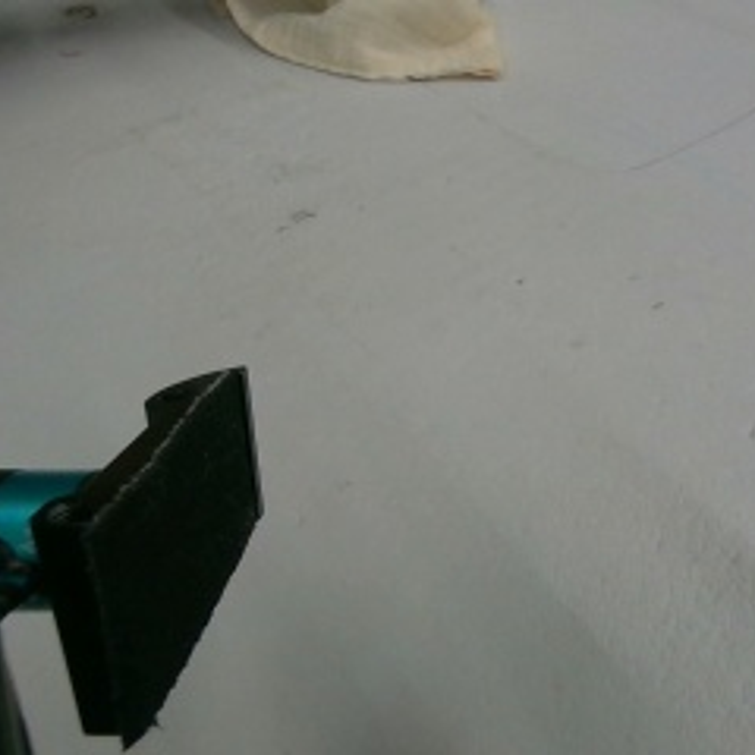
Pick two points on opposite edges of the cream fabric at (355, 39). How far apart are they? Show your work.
True size ≈ 12.2 cm
Edge pixels: (253, 39), (495, 39)
Size in the image = 495 - 253 = 242 px
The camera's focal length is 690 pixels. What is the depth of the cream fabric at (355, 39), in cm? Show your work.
Distance from the camera = focal length · true size / size in the image = 690 · 12.2 / 242 = 34.8 cm
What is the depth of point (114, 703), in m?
0.07
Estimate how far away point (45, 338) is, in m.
0.20
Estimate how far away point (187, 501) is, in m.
0.08
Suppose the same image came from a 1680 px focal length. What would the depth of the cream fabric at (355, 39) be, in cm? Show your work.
Distance from the camera = focal length · true size / size in the image = 1680 · 12.2 / 242 = 84.7 cm
